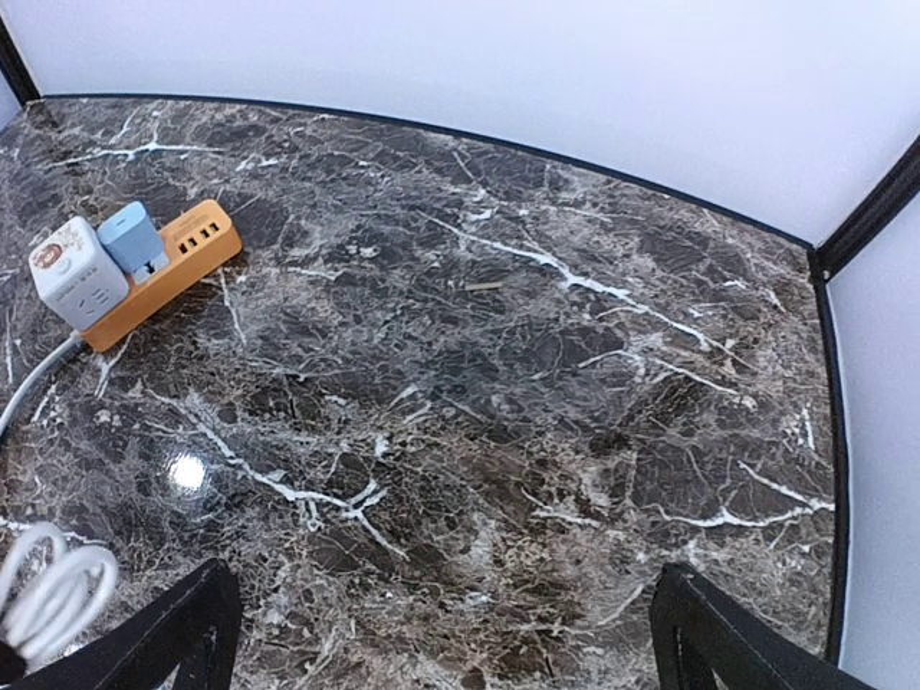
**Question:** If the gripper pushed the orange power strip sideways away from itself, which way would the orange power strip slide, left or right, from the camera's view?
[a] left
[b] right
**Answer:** [a] left

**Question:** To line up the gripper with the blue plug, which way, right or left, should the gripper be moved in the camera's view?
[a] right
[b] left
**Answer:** [b] left

